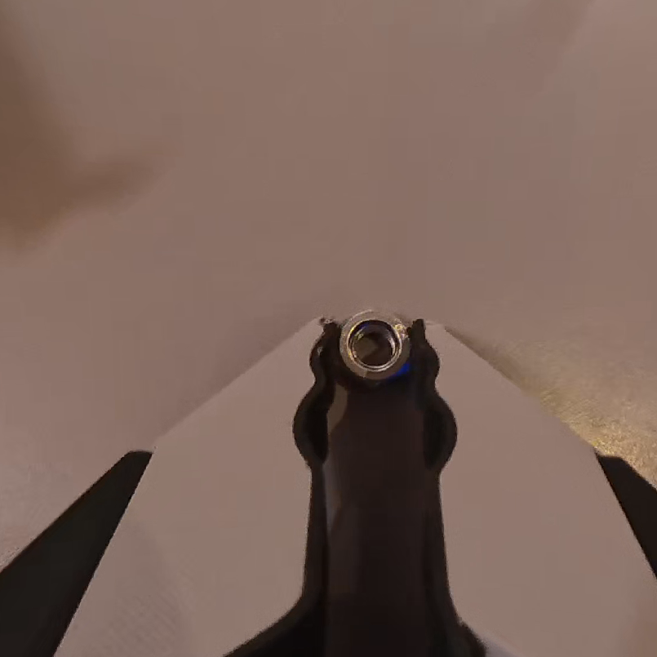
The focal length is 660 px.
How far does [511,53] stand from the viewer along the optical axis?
7.09 inches

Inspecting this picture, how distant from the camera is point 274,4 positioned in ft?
0.600

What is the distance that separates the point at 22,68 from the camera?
17.6 cm

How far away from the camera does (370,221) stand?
166 millimetres

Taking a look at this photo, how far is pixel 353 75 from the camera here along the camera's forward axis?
17.7 centimetres

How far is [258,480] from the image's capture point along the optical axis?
3.51 inches

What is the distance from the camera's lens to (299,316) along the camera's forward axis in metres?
0.158
